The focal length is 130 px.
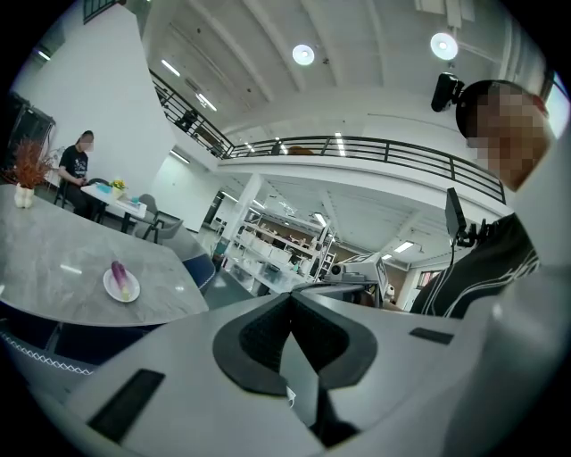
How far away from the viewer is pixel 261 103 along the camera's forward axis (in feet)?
15.613

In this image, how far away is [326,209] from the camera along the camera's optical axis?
12.590 ft

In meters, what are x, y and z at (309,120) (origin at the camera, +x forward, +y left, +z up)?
(4.974, -0.924, 4.606)

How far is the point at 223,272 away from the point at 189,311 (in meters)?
2.881

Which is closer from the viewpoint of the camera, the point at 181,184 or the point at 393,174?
the point at 393,174

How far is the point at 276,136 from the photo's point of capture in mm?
6451

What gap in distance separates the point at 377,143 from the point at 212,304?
13.491 ft

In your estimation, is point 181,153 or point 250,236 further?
point 181,153

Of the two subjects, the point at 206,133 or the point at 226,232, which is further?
the point at 206,133

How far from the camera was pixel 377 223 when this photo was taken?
3.461 meters

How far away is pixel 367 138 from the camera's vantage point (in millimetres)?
2323

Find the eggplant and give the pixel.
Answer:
[119,273]

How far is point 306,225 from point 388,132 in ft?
9.456

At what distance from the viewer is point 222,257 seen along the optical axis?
8.469ft

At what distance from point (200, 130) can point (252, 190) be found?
11.131 feet

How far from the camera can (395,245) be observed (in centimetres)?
382.0

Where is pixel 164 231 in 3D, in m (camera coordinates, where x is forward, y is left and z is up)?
(1.314, 1.503, -0.061)

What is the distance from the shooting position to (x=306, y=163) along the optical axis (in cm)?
259.7
